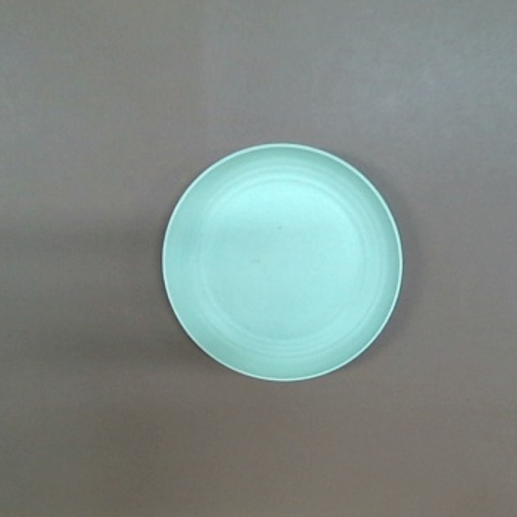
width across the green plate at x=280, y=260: 23 centimetres
